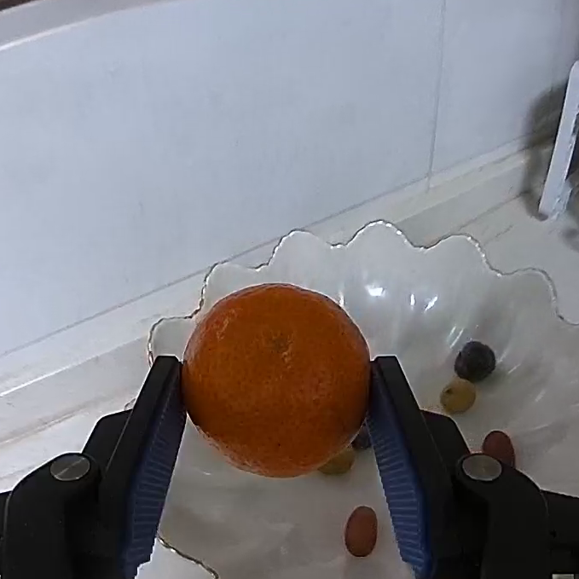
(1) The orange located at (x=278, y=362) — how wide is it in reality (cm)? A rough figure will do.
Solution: 4 cm
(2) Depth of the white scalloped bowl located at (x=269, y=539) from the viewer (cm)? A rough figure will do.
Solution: 25 cm
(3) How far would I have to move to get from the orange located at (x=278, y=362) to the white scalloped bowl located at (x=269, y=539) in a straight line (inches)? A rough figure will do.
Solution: 8 in
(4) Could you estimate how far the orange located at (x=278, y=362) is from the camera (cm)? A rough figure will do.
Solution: 10 cm
